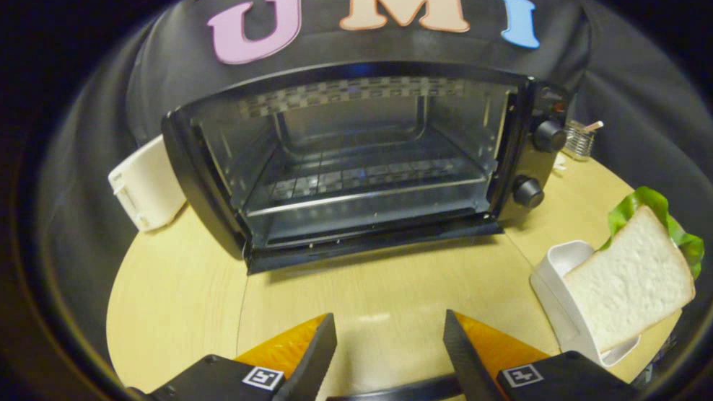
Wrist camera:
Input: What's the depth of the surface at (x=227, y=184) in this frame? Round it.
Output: 7 in
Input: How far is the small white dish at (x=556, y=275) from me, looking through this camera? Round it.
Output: 5 in
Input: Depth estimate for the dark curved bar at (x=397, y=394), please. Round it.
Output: 4 in
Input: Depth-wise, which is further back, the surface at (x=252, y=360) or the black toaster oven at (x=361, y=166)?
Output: The black toaster oven at (x=361, y=166)
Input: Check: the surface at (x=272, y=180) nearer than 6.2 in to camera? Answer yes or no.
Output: No
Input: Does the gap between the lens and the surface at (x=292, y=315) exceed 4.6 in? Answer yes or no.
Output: Yes
